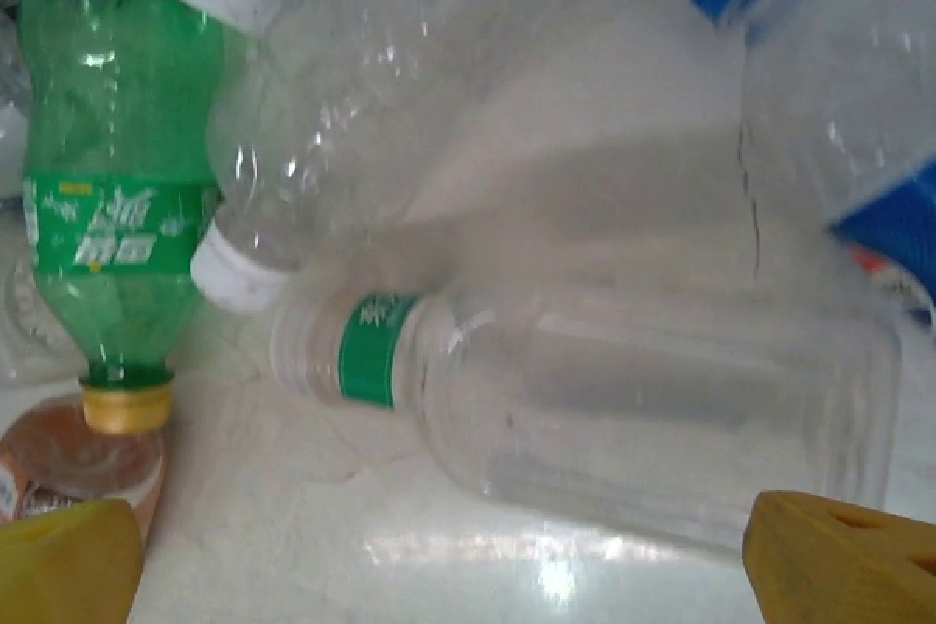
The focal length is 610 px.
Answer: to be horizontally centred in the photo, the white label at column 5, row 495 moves right.
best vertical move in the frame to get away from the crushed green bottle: down
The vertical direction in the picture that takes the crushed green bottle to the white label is down.
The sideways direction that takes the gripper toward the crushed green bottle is left.
